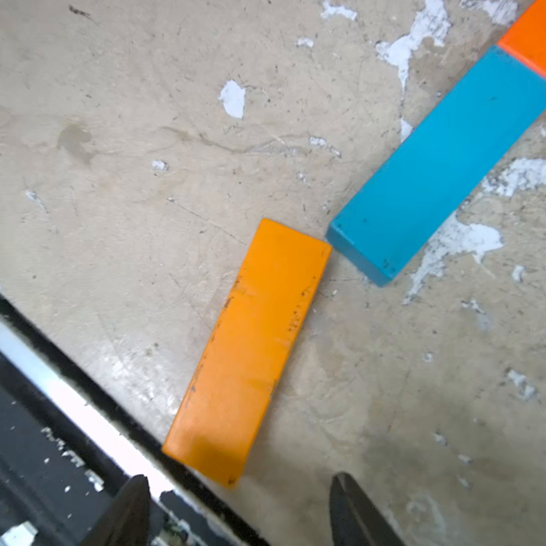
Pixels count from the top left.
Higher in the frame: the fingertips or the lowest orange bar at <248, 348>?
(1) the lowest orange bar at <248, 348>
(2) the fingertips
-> 1
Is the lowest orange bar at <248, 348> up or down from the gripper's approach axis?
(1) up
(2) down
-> 1
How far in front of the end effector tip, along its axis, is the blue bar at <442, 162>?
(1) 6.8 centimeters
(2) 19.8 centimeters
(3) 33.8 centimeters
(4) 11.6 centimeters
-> 1
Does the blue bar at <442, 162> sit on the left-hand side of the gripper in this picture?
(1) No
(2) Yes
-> 1
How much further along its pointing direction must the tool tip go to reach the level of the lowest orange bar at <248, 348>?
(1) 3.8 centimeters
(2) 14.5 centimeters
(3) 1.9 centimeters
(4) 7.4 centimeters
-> 1
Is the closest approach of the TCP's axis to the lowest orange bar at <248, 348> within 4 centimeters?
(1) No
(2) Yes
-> 2
